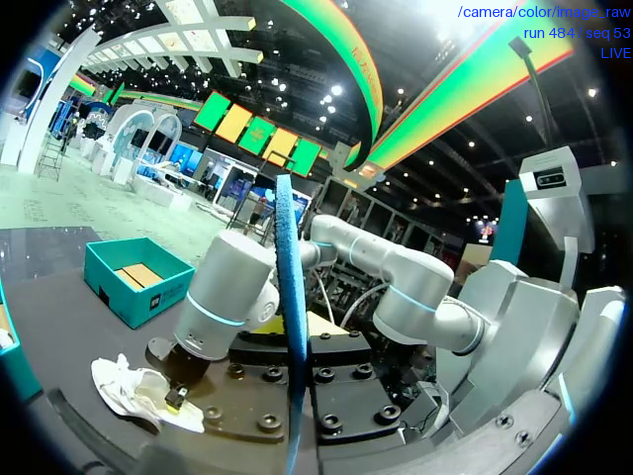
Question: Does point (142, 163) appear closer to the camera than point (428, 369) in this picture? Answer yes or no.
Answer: No.

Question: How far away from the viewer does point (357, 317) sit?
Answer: 2.63 metres.

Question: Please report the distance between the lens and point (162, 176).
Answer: 4.76 metres.

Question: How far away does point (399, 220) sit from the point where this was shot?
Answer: 2.38 metres.

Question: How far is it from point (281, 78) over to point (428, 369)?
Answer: 7.16 metres.

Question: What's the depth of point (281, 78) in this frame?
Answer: 4.86 metres.

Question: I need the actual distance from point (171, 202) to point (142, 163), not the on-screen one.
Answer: 1.51 metres.

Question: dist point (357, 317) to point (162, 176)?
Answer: 6.01 metres.

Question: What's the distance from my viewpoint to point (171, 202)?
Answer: 4.67 metres.

